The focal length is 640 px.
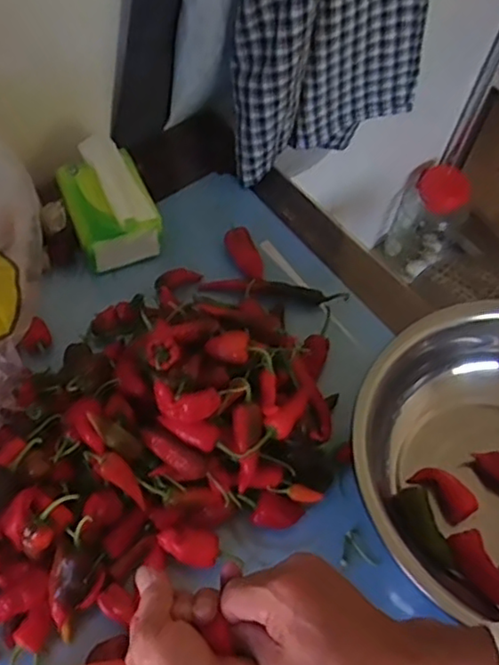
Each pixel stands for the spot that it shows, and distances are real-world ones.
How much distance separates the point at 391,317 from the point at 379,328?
9.2cm

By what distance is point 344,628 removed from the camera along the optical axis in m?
0.36

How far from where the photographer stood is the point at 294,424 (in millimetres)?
641

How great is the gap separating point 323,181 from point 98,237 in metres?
1.08

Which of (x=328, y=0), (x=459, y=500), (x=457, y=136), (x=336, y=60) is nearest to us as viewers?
(x=459, y=500)

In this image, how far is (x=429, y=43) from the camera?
1.54 metres

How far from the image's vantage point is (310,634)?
355mm

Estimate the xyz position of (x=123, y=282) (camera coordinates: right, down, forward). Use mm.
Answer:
(-165, -64, 832)

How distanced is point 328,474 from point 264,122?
1.479 feet

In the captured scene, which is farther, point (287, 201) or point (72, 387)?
point (287, 201)

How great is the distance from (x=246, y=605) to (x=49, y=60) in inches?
30.92

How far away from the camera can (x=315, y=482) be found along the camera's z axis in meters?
0.69

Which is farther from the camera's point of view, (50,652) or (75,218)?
(75,218)

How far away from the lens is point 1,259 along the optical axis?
58.4 centimetres

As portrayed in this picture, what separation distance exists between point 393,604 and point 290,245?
46.2 cm

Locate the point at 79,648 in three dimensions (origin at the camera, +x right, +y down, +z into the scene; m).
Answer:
(-0.156, 0.291, 0.563)

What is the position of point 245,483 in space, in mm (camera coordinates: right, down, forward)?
(-5, 148, 619)

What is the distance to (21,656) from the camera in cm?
54.6

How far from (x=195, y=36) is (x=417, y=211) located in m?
1.02

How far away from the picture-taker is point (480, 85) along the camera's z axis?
1.57 m

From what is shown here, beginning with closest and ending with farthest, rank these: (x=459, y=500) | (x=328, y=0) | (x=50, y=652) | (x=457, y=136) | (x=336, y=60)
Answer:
(x=50, y=652) < (x=459, y=500) < (x=328, y=0) < (x=336, y=60) < (x=457, y=136)

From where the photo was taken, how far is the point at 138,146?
992mm
